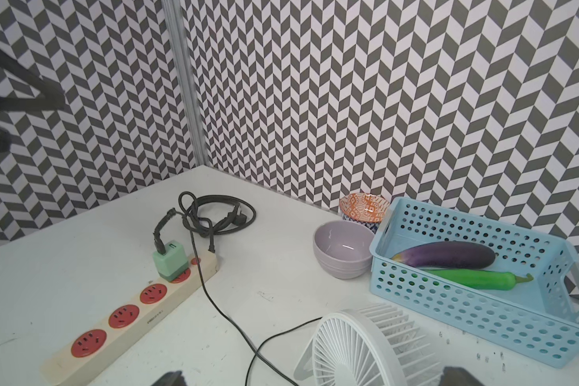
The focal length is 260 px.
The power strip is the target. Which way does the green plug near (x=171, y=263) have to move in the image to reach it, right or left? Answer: left
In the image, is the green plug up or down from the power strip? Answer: up
